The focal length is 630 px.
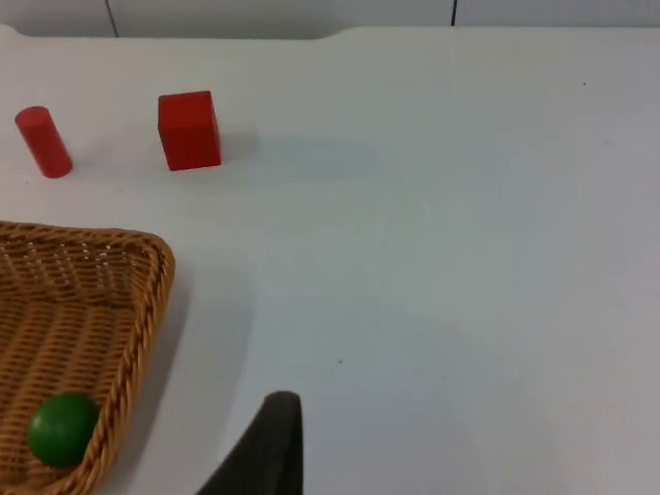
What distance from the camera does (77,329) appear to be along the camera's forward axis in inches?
18.12

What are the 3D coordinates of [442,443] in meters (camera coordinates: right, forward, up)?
(0.072, 0.400, -0.113)

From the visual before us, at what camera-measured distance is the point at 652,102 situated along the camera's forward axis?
61.9 centimetres

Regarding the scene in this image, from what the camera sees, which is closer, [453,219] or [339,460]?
[339,460]

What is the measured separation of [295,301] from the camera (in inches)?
18.81

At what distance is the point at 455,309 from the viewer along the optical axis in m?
0.466

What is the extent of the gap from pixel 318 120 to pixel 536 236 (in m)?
0.244

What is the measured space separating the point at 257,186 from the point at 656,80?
0.419 metres

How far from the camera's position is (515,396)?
41.9cm

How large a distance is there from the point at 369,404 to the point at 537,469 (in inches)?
4.33

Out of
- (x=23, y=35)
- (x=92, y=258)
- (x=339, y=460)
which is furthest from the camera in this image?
(x=23, y=35)

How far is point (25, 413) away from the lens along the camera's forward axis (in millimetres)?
419

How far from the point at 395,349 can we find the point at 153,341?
166 mm

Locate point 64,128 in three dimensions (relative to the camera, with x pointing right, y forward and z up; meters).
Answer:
(-0.264, 0.633, 0.137)

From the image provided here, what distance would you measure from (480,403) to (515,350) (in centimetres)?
5.1

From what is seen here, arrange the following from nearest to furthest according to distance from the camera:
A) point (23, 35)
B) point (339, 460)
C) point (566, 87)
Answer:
point (339, 460) → point (566, 87) → point (23, 35)

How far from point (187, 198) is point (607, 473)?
390mm

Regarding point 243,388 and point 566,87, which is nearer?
point 243,388

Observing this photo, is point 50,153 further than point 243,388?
Yes

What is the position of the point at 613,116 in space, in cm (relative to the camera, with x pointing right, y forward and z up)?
(27.2, 60.7, 14.3)

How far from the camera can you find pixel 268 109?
64.0 cm

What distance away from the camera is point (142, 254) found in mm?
445

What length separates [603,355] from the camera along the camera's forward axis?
437 mm
